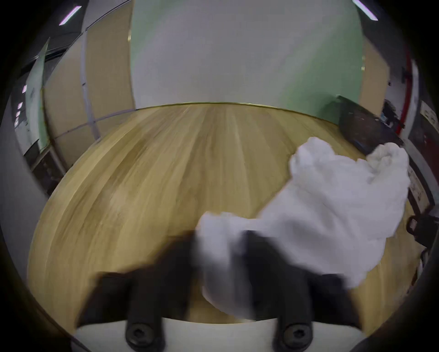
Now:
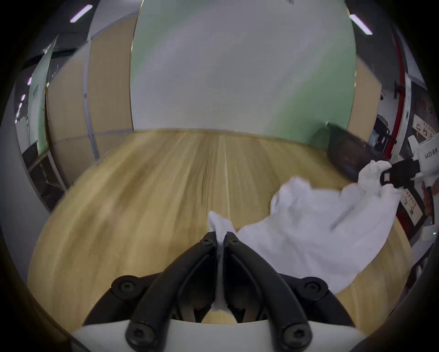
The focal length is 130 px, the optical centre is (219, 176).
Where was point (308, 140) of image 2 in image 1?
[318, 114]
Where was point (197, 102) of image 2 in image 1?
[199, 74]
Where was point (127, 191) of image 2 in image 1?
[125, 164]
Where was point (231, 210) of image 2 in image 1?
[247, 174]
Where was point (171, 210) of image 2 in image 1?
[174, 177]
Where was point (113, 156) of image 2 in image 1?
[112, 135]
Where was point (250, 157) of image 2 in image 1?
[261, 125]
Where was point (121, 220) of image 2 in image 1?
[117, 194]
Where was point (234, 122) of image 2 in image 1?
[240, 93]
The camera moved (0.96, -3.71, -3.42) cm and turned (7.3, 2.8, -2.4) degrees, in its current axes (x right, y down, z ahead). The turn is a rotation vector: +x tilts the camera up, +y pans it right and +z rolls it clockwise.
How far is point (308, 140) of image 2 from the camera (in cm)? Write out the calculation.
In image 1: (318, 114)
Lens distortion: too large to triangulate
Estimated depth ~ 54.0 cm
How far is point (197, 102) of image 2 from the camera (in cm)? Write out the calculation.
In image 1: (199, 74)
Lens distortion: too large to triangulate
Estimated depth ~ 47.6 cm
